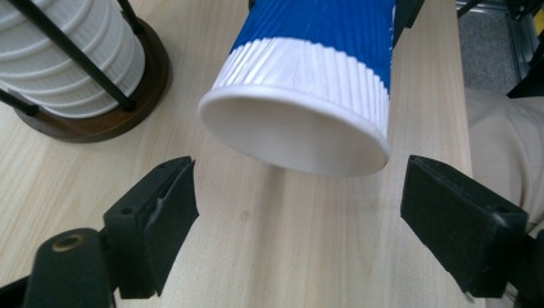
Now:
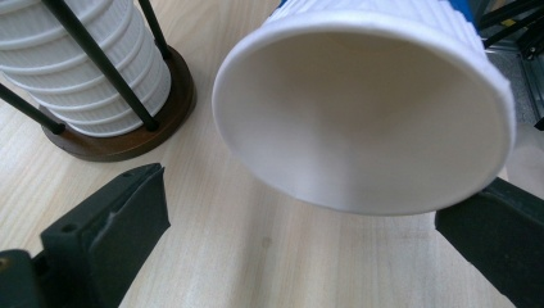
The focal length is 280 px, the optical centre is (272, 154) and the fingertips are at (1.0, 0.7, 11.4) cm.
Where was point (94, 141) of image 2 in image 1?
[70, 123]
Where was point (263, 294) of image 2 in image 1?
[242, 262]
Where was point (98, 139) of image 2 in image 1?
[74, 120]
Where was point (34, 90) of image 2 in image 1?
[2, 76]
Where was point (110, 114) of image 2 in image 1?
[84, 97]
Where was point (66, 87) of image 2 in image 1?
[33, 72]
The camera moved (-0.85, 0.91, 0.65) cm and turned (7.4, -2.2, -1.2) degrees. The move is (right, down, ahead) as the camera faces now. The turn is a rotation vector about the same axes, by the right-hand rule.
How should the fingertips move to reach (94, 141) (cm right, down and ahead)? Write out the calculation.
Same point in image 1: (70, 123)
Lens distortion: small, but the parallax is too slight for a reliable depth
Estimated depth ≈ 18.4 cm
Right of the camera = (x - centre x) × depth / focal length = (94 - 272) × 18.4 / 280 = -11.7 cm
Down from the camera = (y - centre y) × depth / focal length = (141 - 154) × 18.4 / 280 = -0.9 cm
Offset = (right, down, depth) - fingertips = (-11.7, -0.9, 18.4) - (1.0, 0.7, 11.4) = (-12.7, -1.6, 7.0) cm
Between the fingers? no
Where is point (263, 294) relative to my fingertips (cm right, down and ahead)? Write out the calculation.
Same point in image 1: (242, 262)
Lens distortion: small
With the camera's turn undone = (242, 262) rotated by (-7.4, 2.2, 1.2) degrees = (249, 305)
Parallax in x = 249 - 263 = -14 px
Pixels from centre = 249 - 272 = -23 px
Depth = (focal length × move right - pixels from centre × move ahead) / parallax = (280 × (-0.85) - (-23) × 0.65) / (-14) = (-238 - (-14.95)) / (-14) = -223.05 / (-14) = 15.9 cm
Right of the camera = (x - centre x) × depth / focal length = (263 - 272) × 15.9 / 280 = -0.5 cm
Down from the camera = (y - centre y) × depth / focal length = (294 - 154) × 15.9 / 280 = 8.0 cm
Offset = (right, down, depth) - fingertips = (-0.5, 8.0, 15.9) - (1.0, 0.7, 11.4) = (-1.5, 7.3, 4.5) cm
Between the fingers? no
